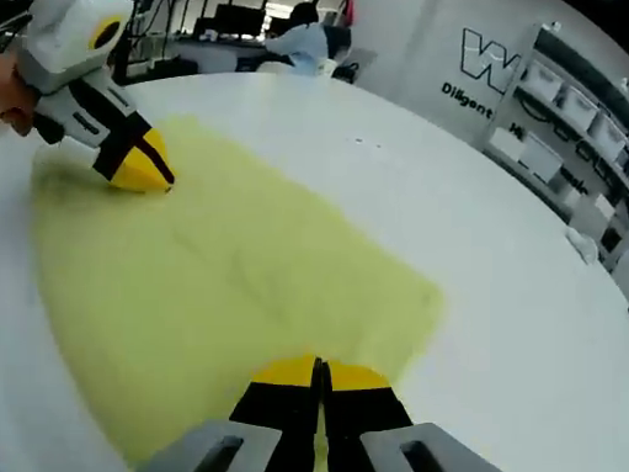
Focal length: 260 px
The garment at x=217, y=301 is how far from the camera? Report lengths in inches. ~5 inches
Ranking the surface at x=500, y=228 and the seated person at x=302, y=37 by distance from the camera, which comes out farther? the seated person at x=302, y=37
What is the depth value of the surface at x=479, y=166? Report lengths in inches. ~22 inches
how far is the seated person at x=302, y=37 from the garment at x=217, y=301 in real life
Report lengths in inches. ~82 inches
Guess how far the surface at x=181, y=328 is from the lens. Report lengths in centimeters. ~12 centimeters
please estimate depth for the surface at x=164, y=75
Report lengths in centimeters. ~183 centimeters
